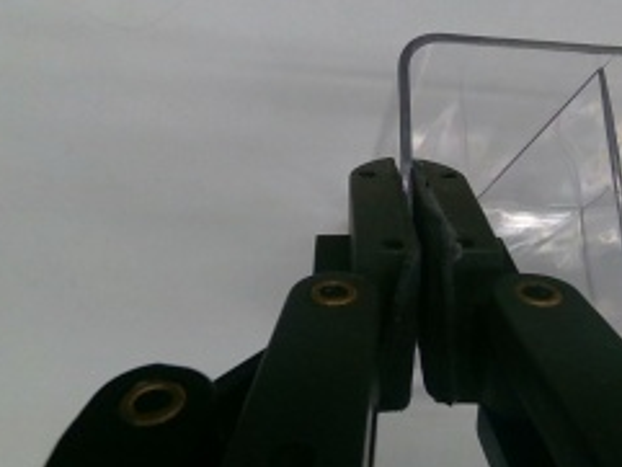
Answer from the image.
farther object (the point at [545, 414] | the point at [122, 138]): point at [122, 138]
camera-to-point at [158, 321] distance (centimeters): 19.8
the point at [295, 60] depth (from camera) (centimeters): 22.5
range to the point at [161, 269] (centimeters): 20.1
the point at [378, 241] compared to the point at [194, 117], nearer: point at [378, 241]
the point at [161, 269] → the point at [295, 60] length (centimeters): 9.7
